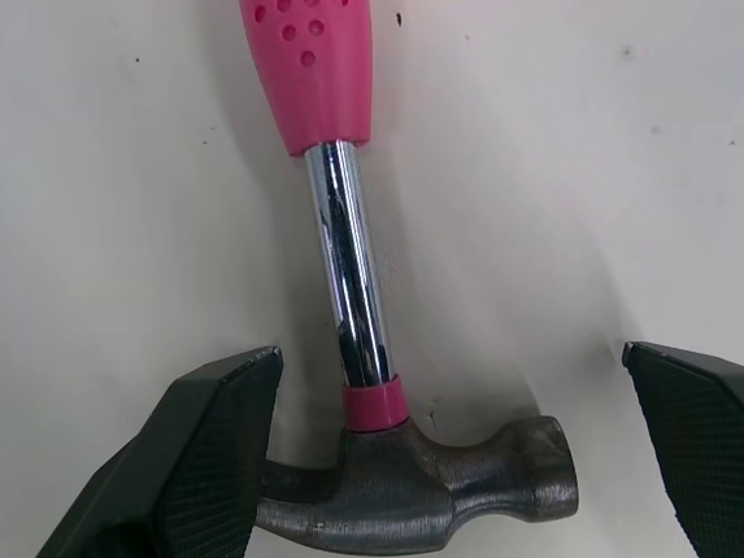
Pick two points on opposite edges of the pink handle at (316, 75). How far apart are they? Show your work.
Physical size ≈ 1.9 cm
Edges: (260, 78), (371, 74)
Apparent size = √((371 - 260)² + (78 - 74)²) = 111 px
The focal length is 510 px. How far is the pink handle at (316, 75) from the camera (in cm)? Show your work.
Depth = focal length · physical size / apparent size = 510 · 1.9 / 111 = 8.7 cm
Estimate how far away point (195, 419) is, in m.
0.066
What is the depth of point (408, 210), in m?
0.099
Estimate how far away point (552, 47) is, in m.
0.097
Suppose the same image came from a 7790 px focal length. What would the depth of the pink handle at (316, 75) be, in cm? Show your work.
Depth = focal length · physical size / apparent size = 7790 · 1.9 / 111 = 133.3 cm
